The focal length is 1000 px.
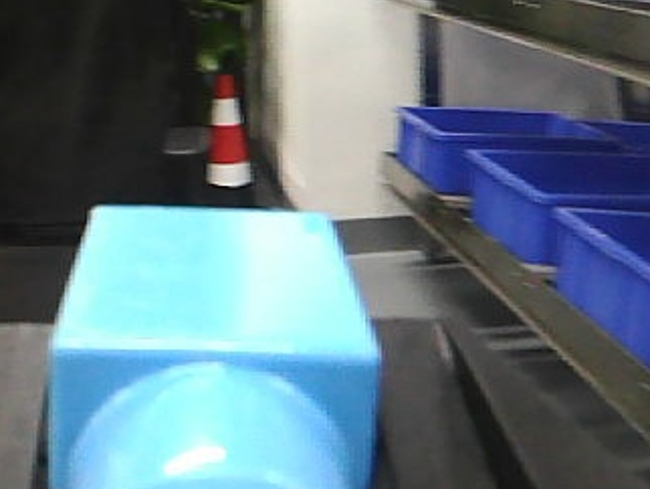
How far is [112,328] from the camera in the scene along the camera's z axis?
0.278ft

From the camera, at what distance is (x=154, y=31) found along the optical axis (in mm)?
2044

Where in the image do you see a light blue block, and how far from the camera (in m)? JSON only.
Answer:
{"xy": [212, 300], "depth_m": 0.090}

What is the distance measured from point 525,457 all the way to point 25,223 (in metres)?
2.030

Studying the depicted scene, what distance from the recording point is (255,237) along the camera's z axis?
103 millimetres

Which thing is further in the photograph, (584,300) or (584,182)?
(584,182)

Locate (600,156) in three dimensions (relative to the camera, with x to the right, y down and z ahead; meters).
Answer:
(0.612, -0.202, 2.337)

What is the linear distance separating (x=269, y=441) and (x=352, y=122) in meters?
2.764

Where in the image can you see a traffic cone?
(229, 136)

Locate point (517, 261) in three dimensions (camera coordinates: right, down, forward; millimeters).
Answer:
(375, 29, 2055)

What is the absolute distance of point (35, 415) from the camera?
0.091m

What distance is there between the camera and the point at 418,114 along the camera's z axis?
2601 mm

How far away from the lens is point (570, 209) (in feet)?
6.238

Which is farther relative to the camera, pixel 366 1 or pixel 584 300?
pixel 366 1

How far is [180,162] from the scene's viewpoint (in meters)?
1.800

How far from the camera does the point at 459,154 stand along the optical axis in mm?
2380

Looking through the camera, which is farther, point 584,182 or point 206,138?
point 584,182

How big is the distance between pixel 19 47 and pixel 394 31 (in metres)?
1.109

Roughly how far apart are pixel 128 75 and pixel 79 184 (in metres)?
0.252
